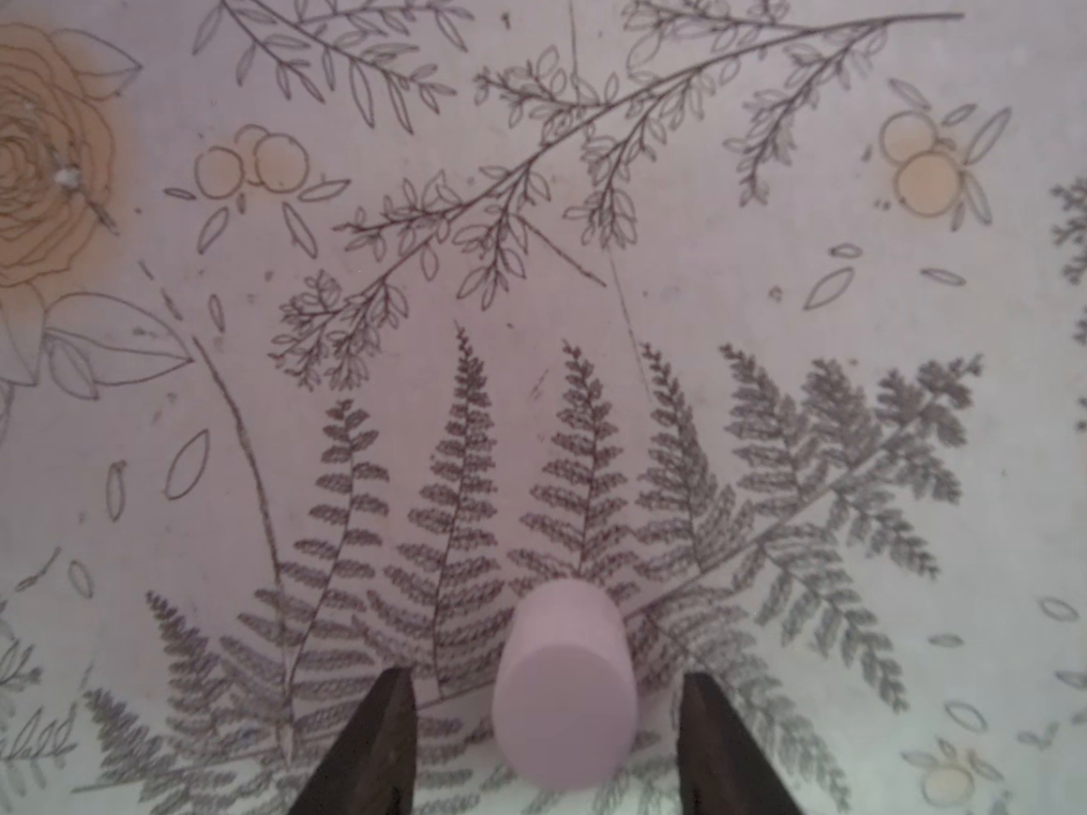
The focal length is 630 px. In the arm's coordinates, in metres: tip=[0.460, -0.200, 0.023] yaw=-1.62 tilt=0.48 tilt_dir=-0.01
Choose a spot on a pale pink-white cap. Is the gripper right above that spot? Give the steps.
Pale pink-white cap: pixel (566, 687)
Going straight down, the gripper lands at: (563, 693)
Error right in the image ~ 0.001 m
Error up in the image ~ 0.007 m
Image right, in the arm's axes = (cos(yaw), sin(yaw)) = (cos(-1.62), sin(-1.62)) = (-0.049, -0.999)
Image up, in the arm's axes = (-sin(yaw), cos(yaw)) = (0.999, -0.049)
Move = error right * image right + error up * image up = 0.001 * (-0.049, -0.999) + 0.007 * (0.999, -0.049) = (0.007, -0.001) m
Target = tip + move = (0.460, -0.200) + (0.007, -0.001) = (0.467, -0.201) m
Distance to move = sqrt(0.007**2 + (-0.001)**2) = 0.007 m
Lined up (within 0.02 m)? 0.007 < 0.02, so yes
